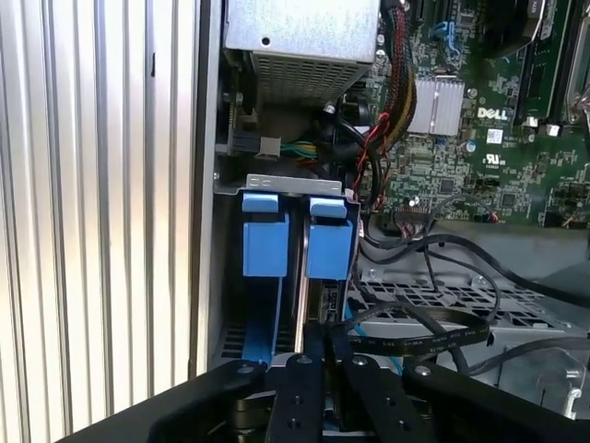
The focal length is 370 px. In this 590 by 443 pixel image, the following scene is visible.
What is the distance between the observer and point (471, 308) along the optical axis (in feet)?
0.926

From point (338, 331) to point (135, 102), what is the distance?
0.274 meters

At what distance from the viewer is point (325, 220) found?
0.176 m

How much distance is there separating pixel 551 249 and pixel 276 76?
1.038ft

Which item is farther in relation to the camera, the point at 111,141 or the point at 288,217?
the point at 111,141

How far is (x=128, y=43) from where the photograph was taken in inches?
11.85

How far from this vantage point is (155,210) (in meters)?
0.326

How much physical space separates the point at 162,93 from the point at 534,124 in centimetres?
30.9

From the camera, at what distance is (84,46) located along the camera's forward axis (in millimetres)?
295

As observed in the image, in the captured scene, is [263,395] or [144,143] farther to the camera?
[144,143]

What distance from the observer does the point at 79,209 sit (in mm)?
315

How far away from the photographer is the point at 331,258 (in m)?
0.176

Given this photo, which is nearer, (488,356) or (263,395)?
(263,395)

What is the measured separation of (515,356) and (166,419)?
240 millimetres

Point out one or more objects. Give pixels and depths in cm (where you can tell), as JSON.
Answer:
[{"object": "disk", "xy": [328, 245], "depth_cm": 17.5}, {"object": "green motherboard", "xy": [480, 121], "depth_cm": 30.7}, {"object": "flat black cable", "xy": [415, 337]}]

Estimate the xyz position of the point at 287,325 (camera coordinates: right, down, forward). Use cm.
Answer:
(-0.4, 5.9, 21.9)

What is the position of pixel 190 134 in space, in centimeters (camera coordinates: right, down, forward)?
(-9.1, -8.1, 31.9)

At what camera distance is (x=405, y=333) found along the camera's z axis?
0.251m
